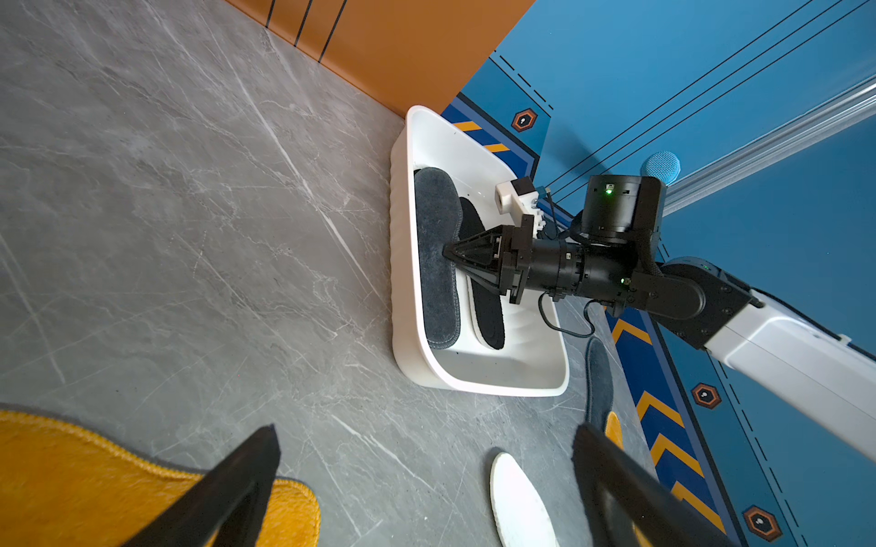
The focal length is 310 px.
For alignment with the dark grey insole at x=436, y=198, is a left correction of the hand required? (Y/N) N
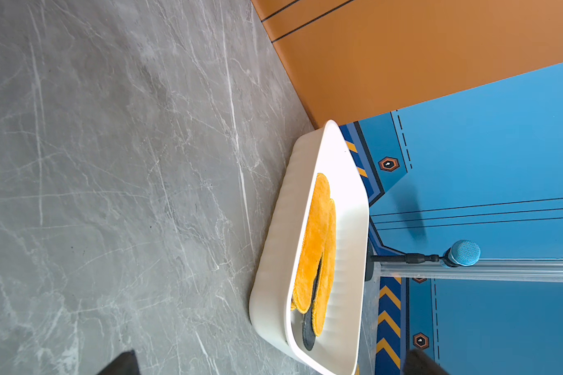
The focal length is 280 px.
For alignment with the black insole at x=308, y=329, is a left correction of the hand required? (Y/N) N
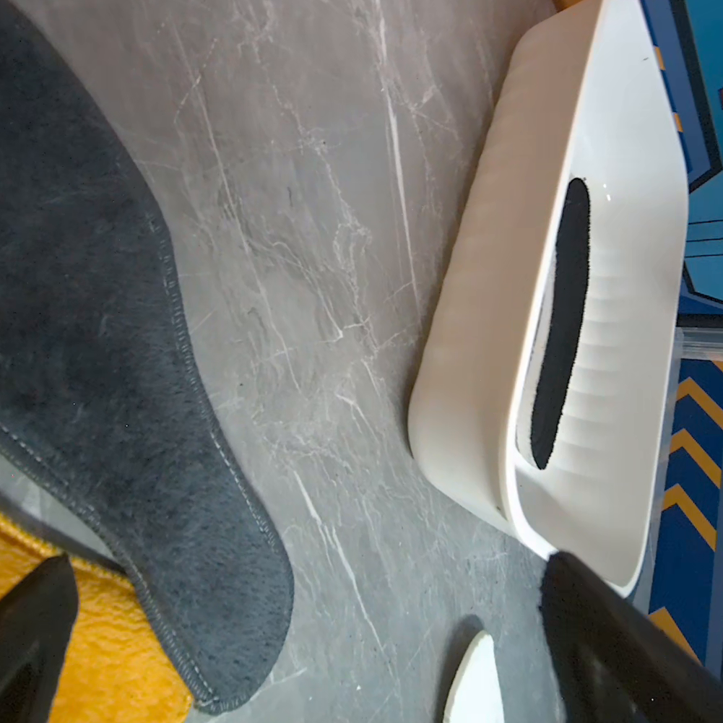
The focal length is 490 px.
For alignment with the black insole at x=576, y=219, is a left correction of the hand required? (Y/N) N
